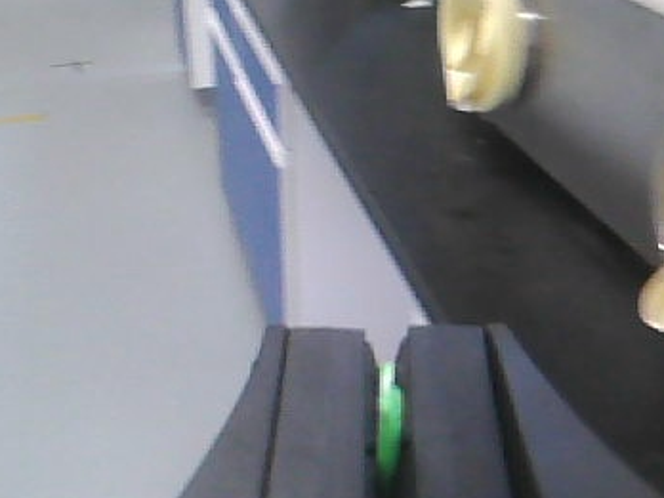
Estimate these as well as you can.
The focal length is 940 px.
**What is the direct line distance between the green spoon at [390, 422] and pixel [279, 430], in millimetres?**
12 mm

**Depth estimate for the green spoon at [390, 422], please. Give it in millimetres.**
103 mm

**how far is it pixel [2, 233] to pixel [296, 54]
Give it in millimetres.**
1302 mm

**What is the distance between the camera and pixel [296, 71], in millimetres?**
1166 mm

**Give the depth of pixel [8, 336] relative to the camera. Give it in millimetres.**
1941 mm

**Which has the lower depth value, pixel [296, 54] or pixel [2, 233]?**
pixel [296, 54]

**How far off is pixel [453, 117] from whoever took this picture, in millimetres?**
1034 mm

